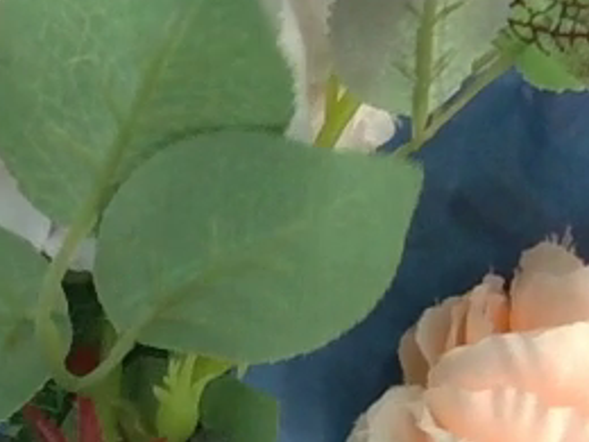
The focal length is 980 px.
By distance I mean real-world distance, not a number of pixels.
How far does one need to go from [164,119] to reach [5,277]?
0.028 metres

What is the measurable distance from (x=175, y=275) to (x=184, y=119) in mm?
18

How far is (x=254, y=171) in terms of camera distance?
11.0cm

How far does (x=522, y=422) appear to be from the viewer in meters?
0.130

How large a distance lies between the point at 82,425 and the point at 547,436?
0.059 meters

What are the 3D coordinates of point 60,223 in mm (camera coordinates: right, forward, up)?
(-28, 115, 0)

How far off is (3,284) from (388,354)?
0.071 metres

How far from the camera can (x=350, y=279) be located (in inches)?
4.38

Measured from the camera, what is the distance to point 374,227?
0.110 metres

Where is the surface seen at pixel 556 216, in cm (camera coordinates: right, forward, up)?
(4.1, 17.0, 0.0)

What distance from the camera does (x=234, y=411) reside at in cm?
13.6

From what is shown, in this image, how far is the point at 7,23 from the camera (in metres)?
0.109

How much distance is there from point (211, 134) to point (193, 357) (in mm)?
31

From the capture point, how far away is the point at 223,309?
11.2cm

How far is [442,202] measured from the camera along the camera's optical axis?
16.5 cm

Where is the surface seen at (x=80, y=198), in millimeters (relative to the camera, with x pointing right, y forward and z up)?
(-25, 113, 3)

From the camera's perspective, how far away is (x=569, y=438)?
0.128 m
